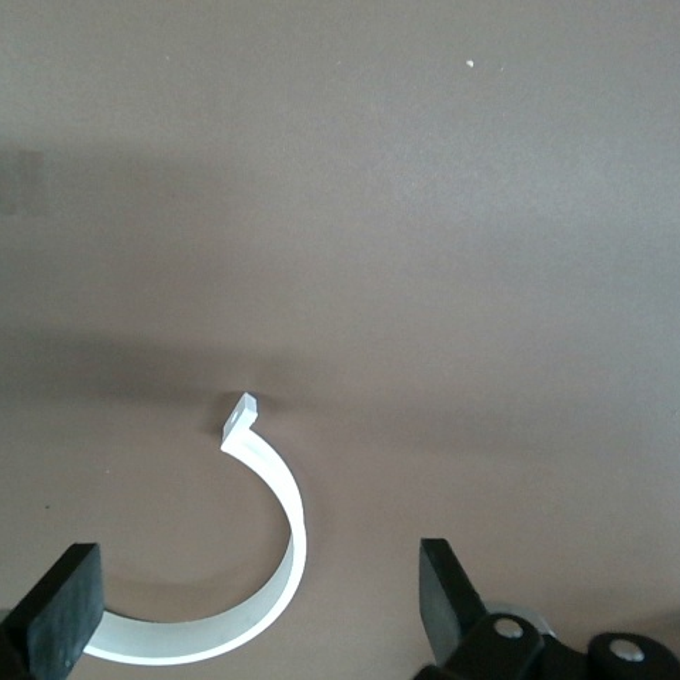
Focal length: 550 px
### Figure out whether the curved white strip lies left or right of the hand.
left

